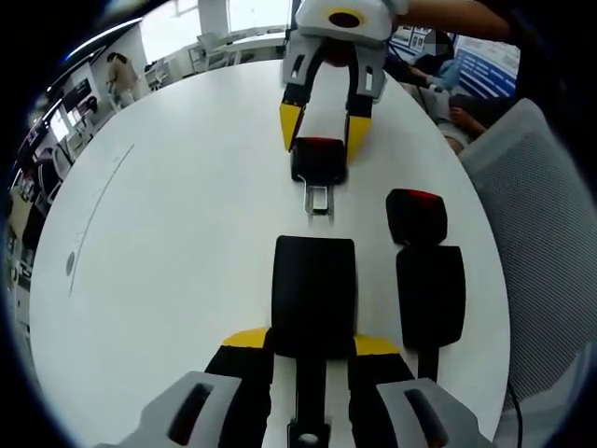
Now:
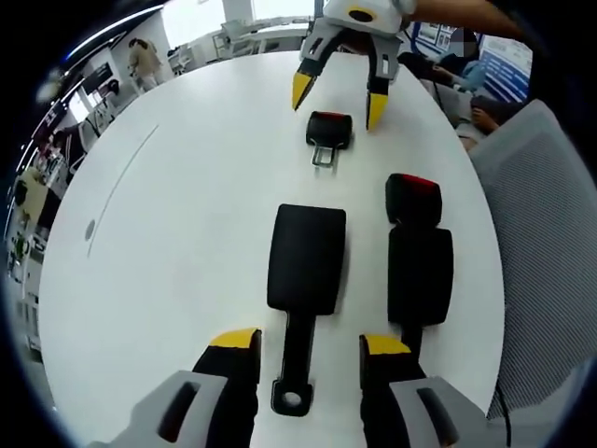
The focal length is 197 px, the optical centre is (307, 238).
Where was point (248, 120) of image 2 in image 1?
[229, 137]
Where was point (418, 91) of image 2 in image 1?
[404, 100]
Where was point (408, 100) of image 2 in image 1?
[394, 110]
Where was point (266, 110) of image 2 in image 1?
[248, 125]
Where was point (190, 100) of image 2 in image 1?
[168, 117]
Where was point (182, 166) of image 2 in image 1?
[160, 192]
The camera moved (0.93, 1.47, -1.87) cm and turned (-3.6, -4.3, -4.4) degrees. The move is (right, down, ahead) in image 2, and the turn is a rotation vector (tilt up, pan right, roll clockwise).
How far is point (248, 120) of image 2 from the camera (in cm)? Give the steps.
In image 1: (229, 137)
Lens distortion: too large to triangulate
Depth ~ 23.6 cm
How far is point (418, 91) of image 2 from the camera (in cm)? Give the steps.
In image 1: (404, 100)
Lens distortion: too large to triangulate
Depth ~ 28.9 cm
